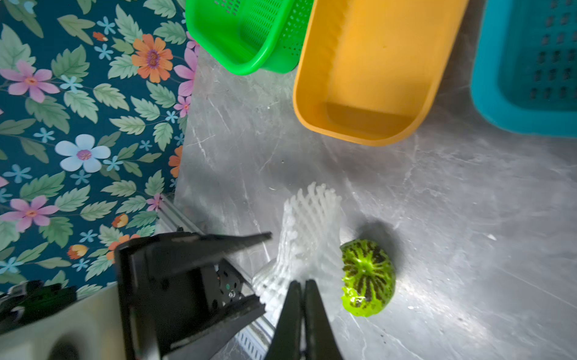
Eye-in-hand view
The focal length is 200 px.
How far from the camera would you say the surface at (222,210) is? Reply in plain English.
Answer:
Its depth is about 475 millimetres.
Which is more close to camera, the surface at (484,305) or the surface at (268,108)? Reply in plain English.
Answer:
The surface at (484,305) sits closer.
Which one is closer up, the surface at (461,199) or the surface at (224,75)? Reply in plain English.
Answer:
Going with the surface at (461,199).
Checking: how far is the surface at (427,210) from my camera right now? Reply in plain English.
Answer:
234 millimetres, roughly.
Could you estimate how far the surface at (299,103) is from the camera? Reply in plain English.
Answer:
Approximately 270 millimetres.
The surface at (268,108) from the surface at (427,210), distance? Reply in plain English.
Answer:
They're about 300 millimetres apart.
How far apart are the surface at (224,75) and the surface at (484,305) in real space, point to point? Reply in plain English.
Answer:
Roughly 564 millimetres.
